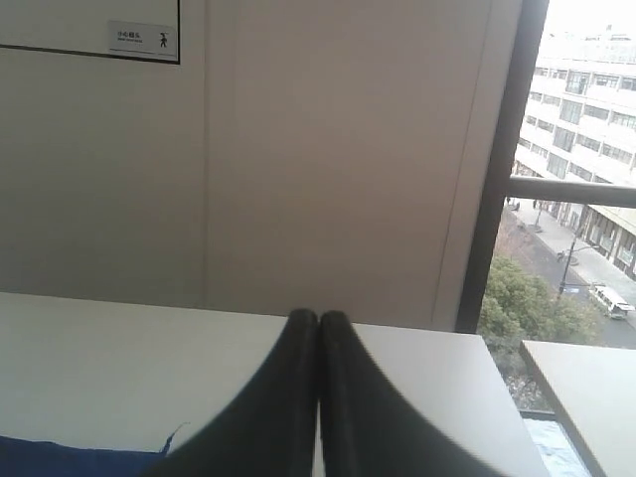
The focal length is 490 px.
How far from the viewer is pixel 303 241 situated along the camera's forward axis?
1040 mm

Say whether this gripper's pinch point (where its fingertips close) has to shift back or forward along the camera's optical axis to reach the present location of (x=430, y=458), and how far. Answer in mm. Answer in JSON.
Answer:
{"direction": "back", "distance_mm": 58}

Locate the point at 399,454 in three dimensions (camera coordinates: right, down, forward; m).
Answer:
(0.011, 0.030, 0.063)

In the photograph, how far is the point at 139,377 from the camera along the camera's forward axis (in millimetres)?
672

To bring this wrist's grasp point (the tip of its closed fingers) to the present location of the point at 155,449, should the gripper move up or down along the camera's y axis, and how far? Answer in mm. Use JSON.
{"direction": "down", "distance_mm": 230}

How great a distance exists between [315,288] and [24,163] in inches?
25.23

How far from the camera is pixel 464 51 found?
924 millimetres

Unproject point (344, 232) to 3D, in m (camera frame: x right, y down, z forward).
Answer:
(0.058, 0.032, 1.035)

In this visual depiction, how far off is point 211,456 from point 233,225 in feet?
3.20

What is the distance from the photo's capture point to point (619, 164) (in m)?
1.11

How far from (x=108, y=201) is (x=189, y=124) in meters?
0.23

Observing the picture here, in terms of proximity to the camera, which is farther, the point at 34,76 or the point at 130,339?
the point at 34,76

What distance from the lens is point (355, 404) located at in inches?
3.00

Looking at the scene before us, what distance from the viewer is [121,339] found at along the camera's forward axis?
0.76 metres

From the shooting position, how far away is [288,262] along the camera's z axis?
3.456ft

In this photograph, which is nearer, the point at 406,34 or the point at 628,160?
the point at 406,34

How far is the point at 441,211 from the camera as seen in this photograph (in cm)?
103.0

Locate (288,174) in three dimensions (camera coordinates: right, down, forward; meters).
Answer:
(-0.057, -0.086, 0.991)

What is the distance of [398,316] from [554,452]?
1.643 feet

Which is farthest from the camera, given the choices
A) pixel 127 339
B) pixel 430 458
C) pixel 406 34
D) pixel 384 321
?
pixel 384 321

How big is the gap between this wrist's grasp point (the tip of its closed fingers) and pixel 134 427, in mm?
557

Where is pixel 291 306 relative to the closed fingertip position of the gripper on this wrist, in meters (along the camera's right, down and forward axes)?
(-0.055, 0.167, 0.963)

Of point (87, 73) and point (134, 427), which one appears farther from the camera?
point (87, 73)

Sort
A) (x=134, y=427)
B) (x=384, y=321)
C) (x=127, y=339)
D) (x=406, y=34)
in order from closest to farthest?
(x=134, y=427)
(x=127, y=339)
(x=406, y=34)
(x=384, y=321)

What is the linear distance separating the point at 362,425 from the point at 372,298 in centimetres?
103.3

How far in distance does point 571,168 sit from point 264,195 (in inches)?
27.57

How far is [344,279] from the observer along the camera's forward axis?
1.07 metres
